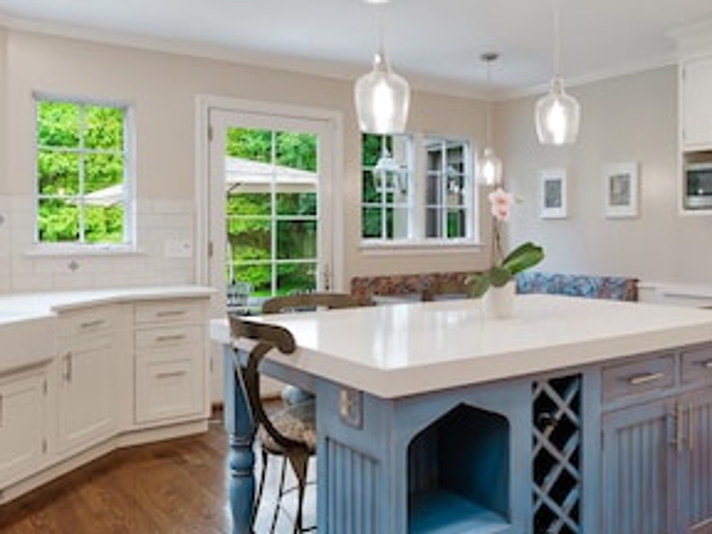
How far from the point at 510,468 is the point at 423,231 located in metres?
4.31

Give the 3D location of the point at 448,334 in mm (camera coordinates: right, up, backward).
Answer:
(307, -214, -2242)

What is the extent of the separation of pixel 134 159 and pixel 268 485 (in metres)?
2.38

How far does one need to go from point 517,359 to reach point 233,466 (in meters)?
1.26

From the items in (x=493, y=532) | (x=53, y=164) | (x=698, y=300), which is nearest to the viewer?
(x=493, y=532)

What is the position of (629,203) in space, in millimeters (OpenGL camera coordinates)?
(2079, 478, -5069)

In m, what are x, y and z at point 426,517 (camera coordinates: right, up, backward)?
(0.22, -0.73, -2.08)

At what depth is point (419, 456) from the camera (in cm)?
239

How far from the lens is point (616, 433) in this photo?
7.09 ft

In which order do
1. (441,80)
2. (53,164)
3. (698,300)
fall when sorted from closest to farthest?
(698,300), (53,164), (441,80)

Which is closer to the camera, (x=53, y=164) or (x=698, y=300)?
(x=698, y=300)

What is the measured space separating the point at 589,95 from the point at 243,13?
270 centimetres

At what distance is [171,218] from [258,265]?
2.22ft

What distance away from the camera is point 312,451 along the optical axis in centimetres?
230

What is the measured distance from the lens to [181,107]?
16.9ft

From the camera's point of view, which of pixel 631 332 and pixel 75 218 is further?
pixel 75 218

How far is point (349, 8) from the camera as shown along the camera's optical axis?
13.4 ft

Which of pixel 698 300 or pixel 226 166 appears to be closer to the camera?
pixel 698 300

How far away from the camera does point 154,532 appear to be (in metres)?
3.26

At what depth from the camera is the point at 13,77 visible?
4.70 metres

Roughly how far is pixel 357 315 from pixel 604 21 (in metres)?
2.56

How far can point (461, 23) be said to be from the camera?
4.27 m

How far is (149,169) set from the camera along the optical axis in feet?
16.6
